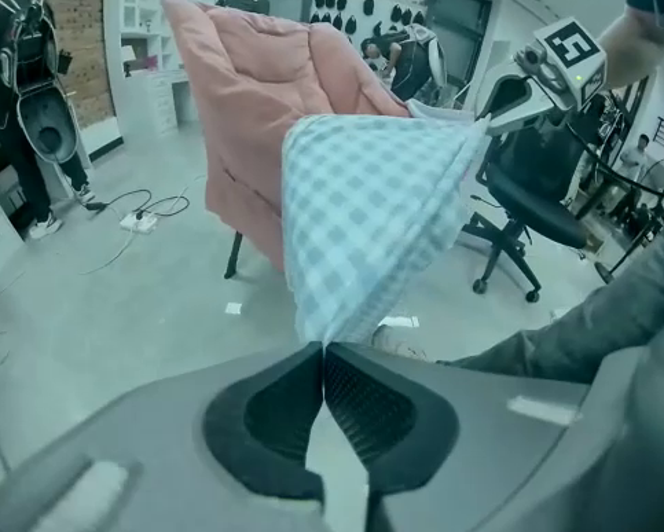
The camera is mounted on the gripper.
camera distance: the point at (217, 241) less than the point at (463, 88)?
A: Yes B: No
A
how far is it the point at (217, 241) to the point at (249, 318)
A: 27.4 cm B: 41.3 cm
B
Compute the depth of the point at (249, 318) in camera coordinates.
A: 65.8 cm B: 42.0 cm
A
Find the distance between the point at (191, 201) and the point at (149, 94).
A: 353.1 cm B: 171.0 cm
B
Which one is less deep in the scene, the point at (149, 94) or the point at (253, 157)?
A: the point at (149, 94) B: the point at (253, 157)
B
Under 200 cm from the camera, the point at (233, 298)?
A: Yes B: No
A
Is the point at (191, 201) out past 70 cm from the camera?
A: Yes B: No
A
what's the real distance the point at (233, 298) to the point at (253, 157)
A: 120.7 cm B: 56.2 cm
B
